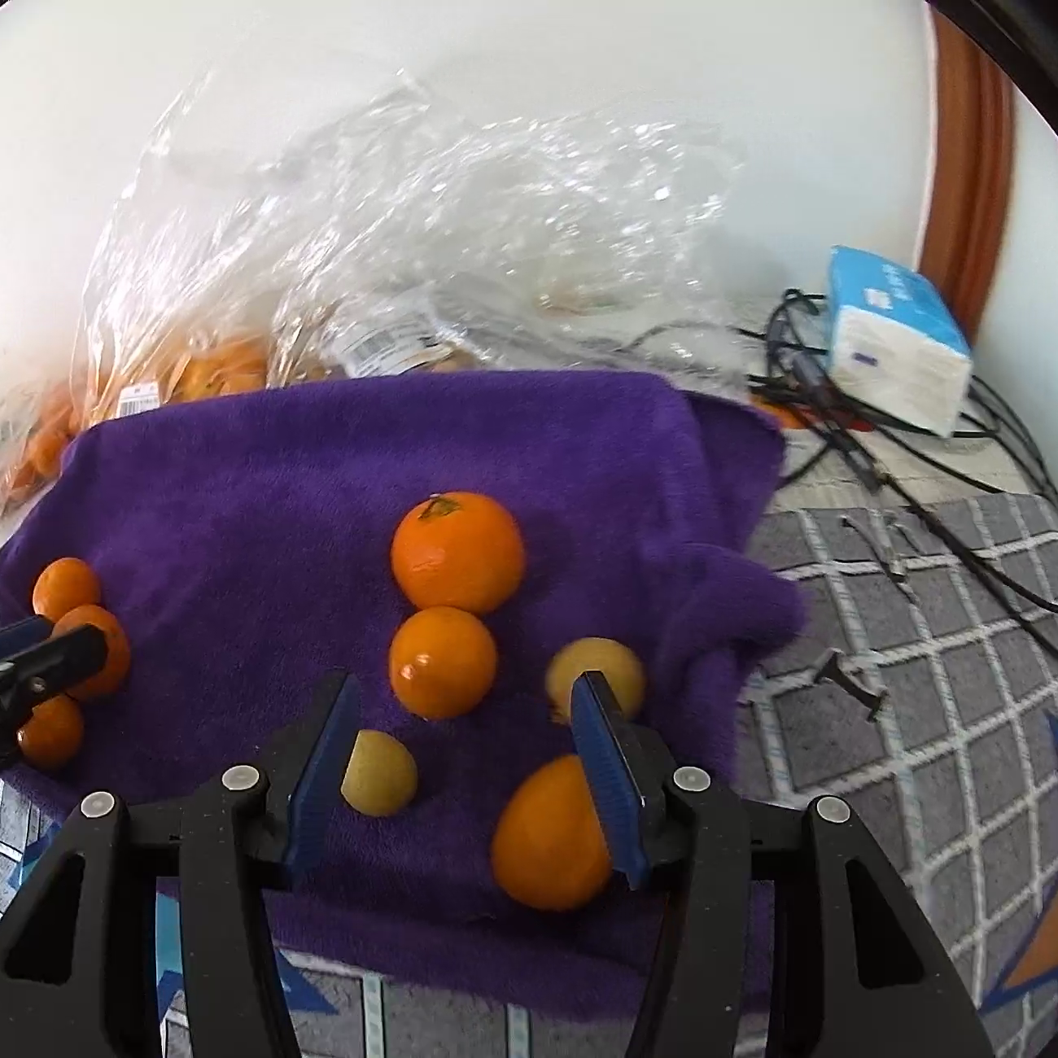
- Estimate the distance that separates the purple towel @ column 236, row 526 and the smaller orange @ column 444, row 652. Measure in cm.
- 13.3 centimeters
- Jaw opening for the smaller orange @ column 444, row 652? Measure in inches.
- 1.2 inches
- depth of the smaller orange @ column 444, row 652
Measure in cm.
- 13.5 centimeters
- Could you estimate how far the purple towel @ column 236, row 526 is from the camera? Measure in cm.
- 21.4 centimeters
